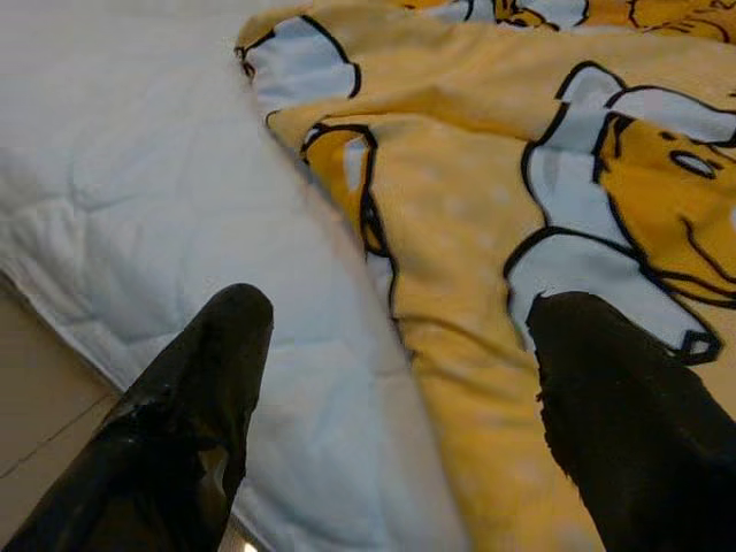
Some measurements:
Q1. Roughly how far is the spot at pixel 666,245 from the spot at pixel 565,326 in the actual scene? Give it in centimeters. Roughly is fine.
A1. 23 cm.

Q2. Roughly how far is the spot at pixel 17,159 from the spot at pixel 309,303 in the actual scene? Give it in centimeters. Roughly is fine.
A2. 33 cm.

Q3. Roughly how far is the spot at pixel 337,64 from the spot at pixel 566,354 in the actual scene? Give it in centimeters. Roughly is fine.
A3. 38 cm.

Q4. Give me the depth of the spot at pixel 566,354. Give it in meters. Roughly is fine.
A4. 0.09 m.

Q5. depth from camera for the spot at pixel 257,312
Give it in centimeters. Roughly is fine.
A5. 10 cm.

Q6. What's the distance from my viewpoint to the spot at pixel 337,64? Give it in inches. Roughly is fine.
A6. 16 in.

